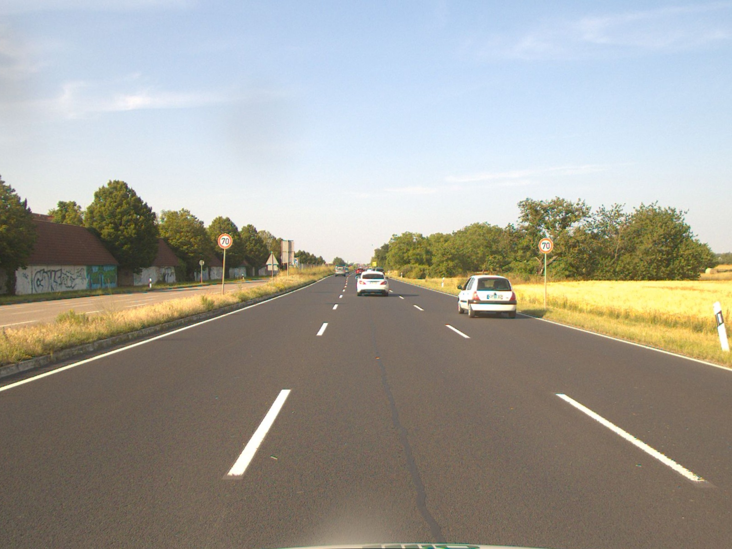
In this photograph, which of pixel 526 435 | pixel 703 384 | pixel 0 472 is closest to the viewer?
pixel 0 472

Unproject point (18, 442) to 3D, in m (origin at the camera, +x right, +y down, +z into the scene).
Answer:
(-3.09, 1.42, 6.66)

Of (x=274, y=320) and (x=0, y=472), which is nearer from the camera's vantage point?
(x=0, y=472)

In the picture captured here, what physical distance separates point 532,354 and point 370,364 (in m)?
3.49

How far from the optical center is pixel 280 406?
327 inches

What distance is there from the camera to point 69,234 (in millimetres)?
77248

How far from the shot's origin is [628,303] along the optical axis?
95.6ft

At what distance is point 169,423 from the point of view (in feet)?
24.6

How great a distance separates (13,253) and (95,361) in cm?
4938

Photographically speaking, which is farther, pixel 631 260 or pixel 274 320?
pixel 631 260

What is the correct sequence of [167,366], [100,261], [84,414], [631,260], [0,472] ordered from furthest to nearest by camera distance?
[100,261] > [631,260] > [167,366] > [84,414] > [0,472]

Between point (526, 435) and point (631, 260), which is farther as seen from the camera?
point (631, 260)

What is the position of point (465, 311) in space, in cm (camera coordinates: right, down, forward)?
(361, 127, 2678)

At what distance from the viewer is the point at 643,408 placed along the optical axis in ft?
27.8

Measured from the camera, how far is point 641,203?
70619 millimetres

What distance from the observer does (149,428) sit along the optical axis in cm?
726

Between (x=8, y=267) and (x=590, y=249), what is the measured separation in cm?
5176

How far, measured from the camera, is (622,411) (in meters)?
8.25

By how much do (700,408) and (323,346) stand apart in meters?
8.16

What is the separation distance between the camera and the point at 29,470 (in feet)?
18.6

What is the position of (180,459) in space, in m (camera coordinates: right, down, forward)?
(-1.51, 1.43, 6.03)

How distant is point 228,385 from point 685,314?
687 inches

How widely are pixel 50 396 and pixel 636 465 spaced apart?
21.9ft
